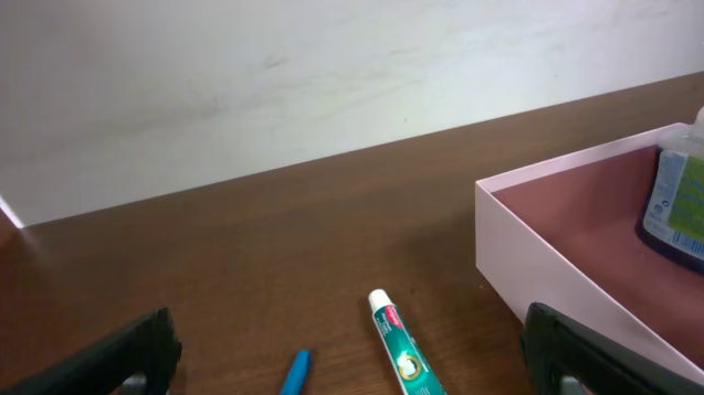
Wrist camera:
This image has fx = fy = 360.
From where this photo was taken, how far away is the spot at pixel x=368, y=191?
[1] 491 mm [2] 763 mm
1
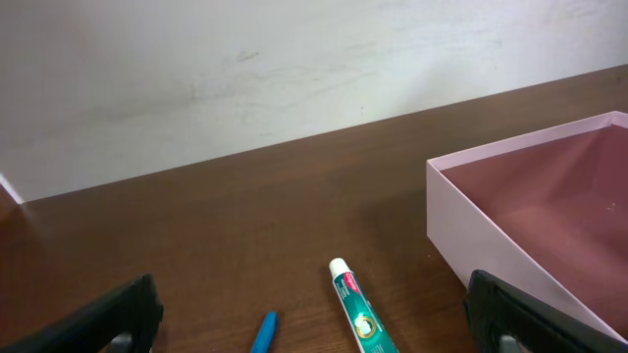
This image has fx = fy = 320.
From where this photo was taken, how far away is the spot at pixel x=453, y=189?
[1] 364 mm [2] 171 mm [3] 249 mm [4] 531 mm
3
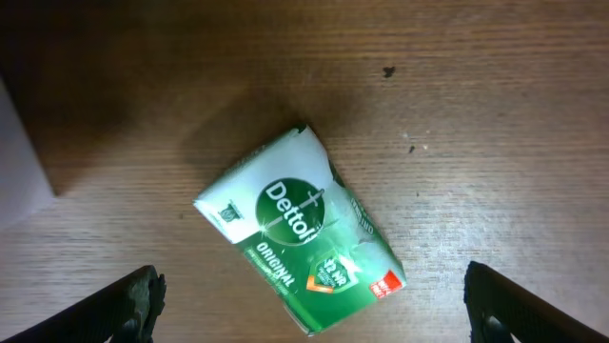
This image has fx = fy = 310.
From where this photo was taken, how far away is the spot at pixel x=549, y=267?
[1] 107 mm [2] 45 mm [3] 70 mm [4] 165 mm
4
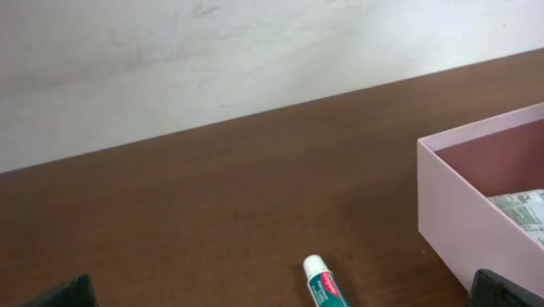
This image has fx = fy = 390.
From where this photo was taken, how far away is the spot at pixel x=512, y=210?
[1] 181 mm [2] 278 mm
2
